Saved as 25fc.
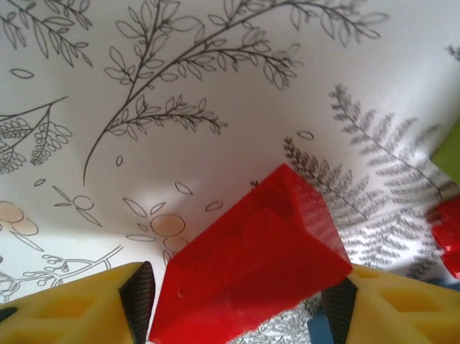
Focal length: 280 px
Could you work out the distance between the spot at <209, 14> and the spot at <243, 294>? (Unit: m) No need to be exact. 0.07 m
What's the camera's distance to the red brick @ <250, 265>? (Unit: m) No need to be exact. 0.07 m
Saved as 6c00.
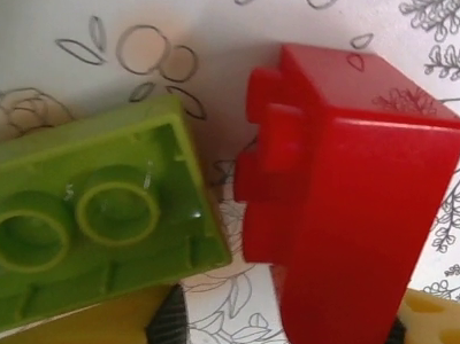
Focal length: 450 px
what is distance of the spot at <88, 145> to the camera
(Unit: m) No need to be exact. 0.07 m
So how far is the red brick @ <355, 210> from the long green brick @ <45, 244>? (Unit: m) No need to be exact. 0.06 m
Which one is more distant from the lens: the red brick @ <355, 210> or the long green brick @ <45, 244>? the long green brick
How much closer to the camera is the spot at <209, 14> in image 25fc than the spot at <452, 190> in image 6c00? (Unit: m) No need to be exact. 0.03 m
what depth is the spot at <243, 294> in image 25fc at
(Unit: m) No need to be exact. 0.07 m
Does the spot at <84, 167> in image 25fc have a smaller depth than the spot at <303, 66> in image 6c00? no
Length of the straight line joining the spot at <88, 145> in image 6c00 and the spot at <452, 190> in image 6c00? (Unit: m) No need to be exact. 0.08 m
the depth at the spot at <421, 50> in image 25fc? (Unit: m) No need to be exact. 0.07 m
